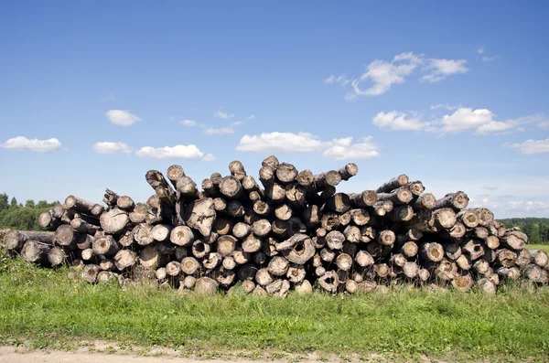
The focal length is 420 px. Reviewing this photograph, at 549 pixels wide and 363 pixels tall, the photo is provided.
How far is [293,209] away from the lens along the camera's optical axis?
8.36m

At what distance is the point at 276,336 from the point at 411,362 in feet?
5.36

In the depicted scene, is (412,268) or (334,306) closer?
(334,306)

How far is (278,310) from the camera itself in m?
6.65

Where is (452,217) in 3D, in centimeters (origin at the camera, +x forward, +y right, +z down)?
(799, 341, 68)

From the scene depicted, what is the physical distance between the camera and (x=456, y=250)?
837cm

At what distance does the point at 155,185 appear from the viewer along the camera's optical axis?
7906mm

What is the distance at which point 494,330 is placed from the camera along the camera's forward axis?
18.4ft

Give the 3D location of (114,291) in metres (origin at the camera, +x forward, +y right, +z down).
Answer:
(7.16, -2.74, 1.89)

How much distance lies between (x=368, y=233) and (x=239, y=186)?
2693mm

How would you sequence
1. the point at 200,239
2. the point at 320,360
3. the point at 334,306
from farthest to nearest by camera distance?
the point at 200,239 > the point at 334,306 > the point at 320,360

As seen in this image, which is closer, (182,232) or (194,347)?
(194,347)

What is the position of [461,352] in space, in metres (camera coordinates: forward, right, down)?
(5.14, 2.31, 2.11)

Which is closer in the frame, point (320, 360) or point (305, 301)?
point (320, 360)

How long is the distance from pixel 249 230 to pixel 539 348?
4.87 metres

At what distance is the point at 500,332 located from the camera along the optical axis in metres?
5.55

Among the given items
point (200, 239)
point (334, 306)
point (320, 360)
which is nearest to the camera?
point (320, 360)

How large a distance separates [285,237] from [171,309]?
2700 mm

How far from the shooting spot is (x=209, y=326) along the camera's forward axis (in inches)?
219

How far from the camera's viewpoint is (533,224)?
206ft

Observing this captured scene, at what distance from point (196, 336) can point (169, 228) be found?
10.4 ft

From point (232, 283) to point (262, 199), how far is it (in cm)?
176

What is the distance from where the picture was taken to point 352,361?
15.9ft
